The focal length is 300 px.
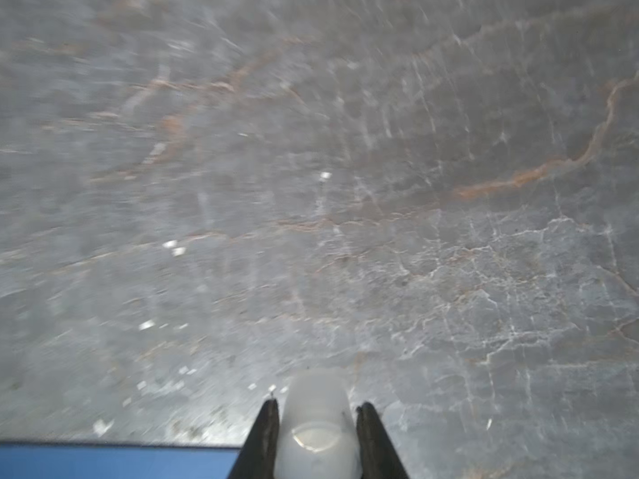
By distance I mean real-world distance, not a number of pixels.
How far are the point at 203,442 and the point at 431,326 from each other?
16.6 centimetres

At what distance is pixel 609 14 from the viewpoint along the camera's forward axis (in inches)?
6.87

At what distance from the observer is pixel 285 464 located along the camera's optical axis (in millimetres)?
77

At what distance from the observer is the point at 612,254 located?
0.18 m

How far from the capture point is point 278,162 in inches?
7.58

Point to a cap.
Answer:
(316, 449)

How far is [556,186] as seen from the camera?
17.8 centimetres

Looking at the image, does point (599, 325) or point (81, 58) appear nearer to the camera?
point (599, 325)

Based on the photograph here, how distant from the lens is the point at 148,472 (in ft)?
0.66

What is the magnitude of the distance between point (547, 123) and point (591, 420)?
6.65 inches

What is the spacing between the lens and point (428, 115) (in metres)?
0.18

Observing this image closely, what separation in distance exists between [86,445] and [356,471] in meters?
0.23

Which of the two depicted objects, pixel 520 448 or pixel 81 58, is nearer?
pixel 520 448

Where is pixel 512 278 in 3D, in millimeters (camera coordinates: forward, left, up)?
(181, -117, -22)

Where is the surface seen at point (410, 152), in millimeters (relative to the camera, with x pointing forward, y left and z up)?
(185, -56, 50)

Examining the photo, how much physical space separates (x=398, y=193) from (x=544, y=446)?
170mm

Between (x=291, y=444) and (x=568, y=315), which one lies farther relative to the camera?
(x=568, y=315)

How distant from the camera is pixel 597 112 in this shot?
17.6 cm
